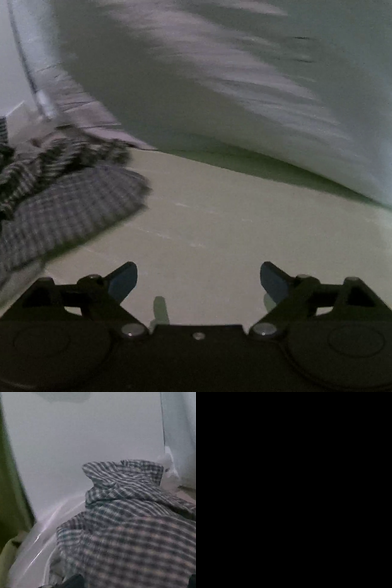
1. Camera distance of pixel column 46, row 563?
27.0 centimetres.
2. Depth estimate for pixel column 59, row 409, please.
30.3 centimetres.
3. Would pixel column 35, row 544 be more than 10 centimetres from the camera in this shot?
Yes.
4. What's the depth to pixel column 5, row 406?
25.2 centimetres.
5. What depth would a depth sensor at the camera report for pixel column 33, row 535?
29.5 centimetres.
